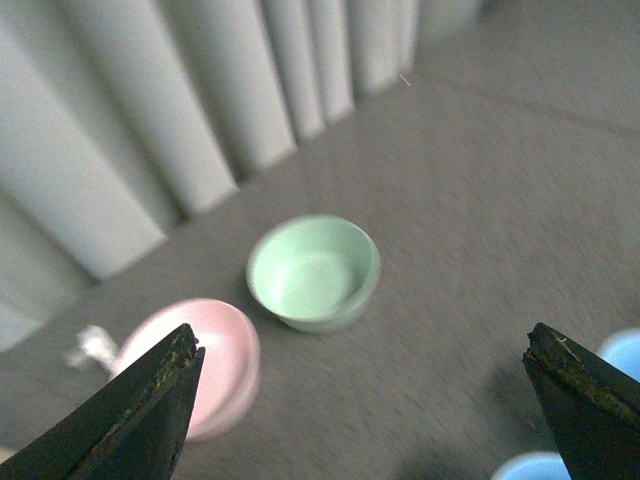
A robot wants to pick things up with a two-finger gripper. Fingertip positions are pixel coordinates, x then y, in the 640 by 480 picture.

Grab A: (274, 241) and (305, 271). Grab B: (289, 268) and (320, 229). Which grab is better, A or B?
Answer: A

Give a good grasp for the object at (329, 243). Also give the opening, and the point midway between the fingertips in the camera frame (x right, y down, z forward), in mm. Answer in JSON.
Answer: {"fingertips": [[248, 298], [312, 281]], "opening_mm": 65, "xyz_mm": [-38, 43, 391]}

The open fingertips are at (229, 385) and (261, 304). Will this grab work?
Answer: No

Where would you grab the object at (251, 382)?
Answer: [[229, 376], [291, 367]]

